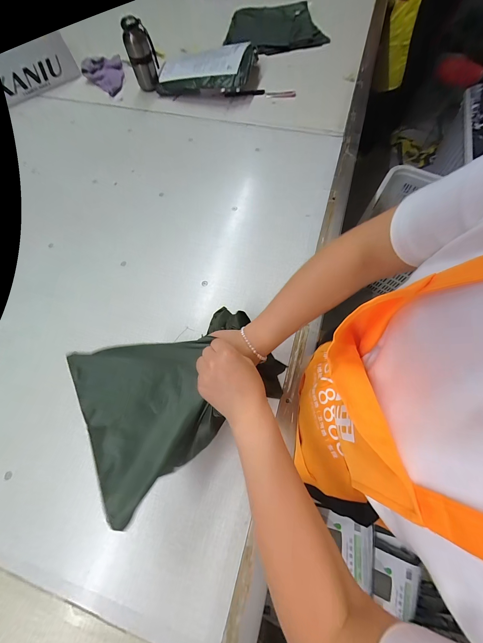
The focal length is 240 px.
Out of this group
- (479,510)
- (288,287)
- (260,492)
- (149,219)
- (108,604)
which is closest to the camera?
(479,510)

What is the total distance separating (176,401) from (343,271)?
28.0cm

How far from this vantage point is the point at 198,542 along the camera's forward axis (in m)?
0.408

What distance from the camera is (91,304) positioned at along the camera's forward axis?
0.615 m

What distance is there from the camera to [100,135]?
757 millimetres

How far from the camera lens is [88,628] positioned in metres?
0.372

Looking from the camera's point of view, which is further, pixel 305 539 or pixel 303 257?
pixel 303 257

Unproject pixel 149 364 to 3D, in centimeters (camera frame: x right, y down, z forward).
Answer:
(-13.8, 6.4, 35.9)

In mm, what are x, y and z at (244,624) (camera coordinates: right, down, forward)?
(5, 465, 369)

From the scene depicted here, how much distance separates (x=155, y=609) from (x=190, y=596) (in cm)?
5.9

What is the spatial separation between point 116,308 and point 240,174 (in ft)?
1.673

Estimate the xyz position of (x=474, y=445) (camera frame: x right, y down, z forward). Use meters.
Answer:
(0.132, 0.070, 0.137)

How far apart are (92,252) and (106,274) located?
3.09 inches

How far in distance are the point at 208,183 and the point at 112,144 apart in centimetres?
34.6

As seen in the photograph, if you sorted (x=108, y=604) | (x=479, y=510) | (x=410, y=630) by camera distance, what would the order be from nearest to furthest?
1. (x=479, y=510)
2. (x=410, y=630)
3. (x=108, y=604)

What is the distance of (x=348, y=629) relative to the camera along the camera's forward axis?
0.599 feet

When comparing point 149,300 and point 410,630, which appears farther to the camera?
point 149,300

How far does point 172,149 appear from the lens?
0.740 m

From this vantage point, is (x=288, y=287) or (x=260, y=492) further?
(x=288, y=287)

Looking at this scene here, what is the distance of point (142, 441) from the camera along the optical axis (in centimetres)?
32.1

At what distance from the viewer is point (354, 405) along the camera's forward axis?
0.198 m

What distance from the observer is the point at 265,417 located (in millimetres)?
272

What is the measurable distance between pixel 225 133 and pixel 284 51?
1.820 feet
